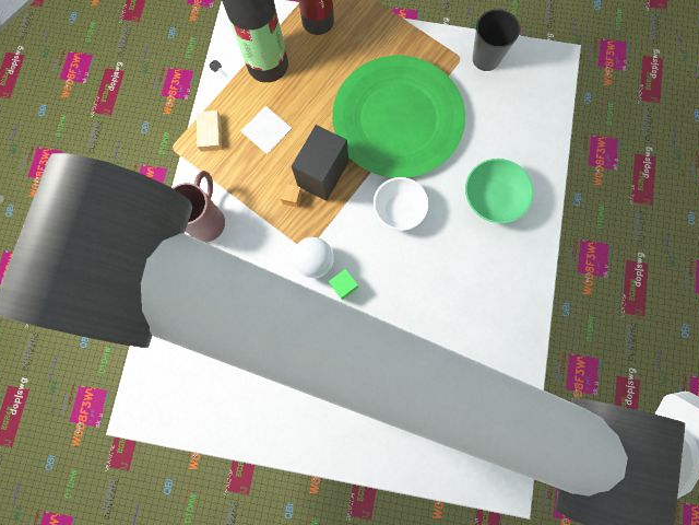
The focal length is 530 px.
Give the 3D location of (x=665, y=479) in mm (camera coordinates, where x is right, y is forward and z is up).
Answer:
(243, 406, -167)

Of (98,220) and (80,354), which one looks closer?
(98,220)

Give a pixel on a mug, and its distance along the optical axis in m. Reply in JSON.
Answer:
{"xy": [211, 214], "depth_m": 0.832}

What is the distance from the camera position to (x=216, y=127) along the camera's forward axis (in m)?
0.922

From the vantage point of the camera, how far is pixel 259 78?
951 millimetres

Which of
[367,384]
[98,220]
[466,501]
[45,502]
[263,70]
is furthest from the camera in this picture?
[45,502]

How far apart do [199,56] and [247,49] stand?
0.960 m

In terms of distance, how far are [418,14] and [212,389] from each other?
55.59 inches

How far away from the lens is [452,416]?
36.4 cm

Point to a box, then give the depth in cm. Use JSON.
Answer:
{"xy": [320, 162], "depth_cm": 82.9}

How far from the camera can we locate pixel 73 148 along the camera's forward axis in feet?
5.453

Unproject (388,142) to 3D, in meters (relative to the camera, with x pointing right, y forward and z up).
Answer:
(0.068, 0.928, 0.209)

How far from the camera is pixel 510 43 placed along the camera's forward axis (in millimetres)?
872

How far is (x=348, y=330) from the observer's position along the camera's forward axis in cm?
34.6

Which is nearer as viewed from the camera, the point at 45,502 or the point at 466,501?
the point at 466,501

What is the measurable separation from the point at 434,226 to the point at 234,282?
0.619 m

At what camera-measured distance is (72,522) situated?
143.7 cm

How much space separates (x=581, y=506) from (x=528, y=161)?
0.637m

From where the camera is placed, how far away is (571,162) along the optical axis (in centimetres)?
161.4

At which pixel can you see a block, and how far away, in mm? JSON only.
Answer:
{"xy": [209, 130], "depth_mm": 921}
